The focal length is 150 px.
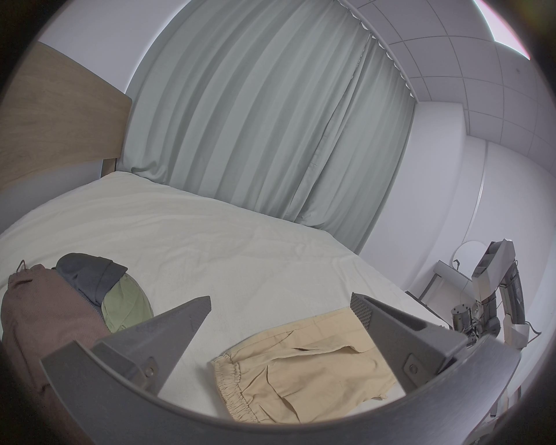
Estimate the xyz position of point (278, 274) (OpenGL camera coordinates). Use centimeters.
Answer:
(0.3, -18.0, -50.6)

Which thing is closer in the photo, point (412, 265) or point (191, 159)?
point (191, 159)

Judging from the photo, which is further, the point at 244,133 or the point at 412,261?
the point at 412,261

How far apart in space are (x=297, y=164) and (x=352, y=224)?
107.9cm

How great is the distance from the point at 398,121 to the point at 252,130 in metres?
1.954

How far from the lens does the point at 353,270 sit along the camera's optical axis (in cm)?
84.1

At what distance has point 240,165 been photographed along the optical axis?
3.419 feet

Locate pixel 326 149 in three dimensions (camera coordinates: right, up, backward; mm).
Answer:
(423, 638, -1192)

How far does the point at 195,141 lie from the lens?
2.804ft

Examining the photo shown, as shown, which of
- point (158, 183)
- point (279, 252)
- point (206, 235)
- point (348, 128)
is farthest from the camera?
point (348, 128)

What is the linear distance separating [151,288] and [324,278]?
605 millimetres

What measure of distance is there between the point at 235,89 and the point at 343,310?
4.364 ft

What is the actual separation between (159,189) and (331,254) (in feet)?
3.746

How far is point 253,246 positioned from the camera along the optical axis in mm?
626

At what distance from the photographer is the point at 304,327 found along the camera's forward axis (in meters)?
0.318

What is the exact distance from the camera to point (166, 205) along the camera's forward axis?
0.592 metres

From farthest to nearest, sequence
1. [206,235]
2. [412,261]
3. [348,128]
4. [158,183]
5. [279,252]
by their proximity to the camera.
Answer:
[412,261] > [348,128] > [158,183] > [279,252] > [206,235]

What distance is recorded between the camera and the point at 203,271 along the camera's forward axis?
1.185 ft

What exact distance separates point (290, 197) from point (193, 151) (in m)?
0.860

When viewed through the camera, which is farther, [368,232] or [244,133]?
[368,232]

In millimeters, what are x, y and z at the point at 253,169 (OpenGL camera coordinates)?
(-181, 402, -1099)

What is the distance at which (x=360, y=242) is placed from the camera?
1.984m

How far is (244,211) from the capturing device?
42.92 inches
